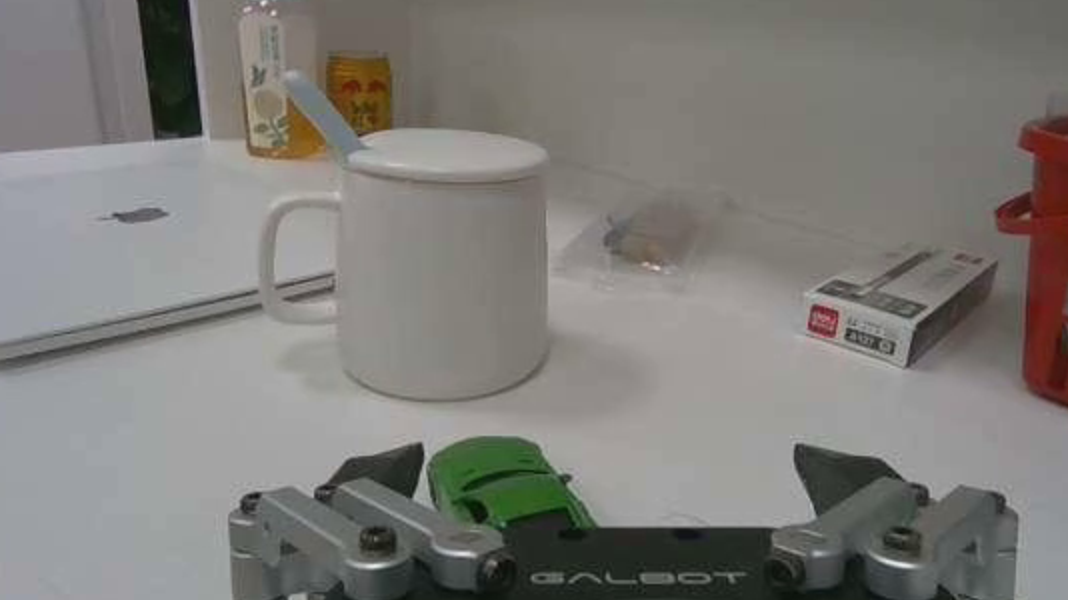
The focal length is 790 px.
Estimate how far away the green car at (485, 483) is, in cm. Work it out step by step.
Real size ≈ 4.3 cm
Opposite edges: (429, 486), (569, 480)
Apparent size = √((569 - 429)² + (486 - 480)²) = 140 px
Depth = focal length · real size / apparent size = 790 · 4.3 / 140 = 24.3 cm
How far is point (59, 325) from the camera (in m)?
0.336
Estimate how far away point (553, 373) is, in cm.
34.8
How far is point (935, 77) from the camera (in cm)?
50.4
